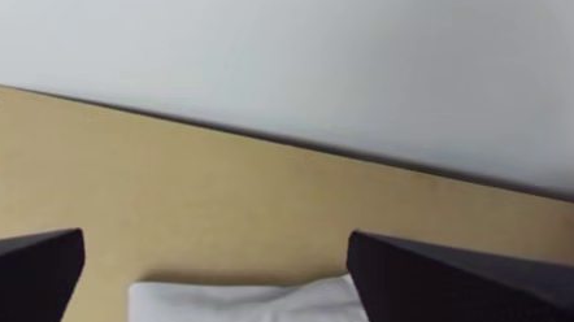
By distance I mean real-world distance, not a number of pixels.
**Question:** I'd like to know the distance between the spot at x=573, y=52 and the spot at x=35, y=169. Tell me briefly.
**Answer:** About 63.1 centimetres.

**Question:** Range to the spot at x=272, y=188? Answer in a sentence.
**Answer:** That's 52.7 centimetres.

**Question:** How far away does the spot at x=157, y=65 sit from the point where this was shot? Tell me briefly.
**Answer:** Looks like 47.0 centimetres.

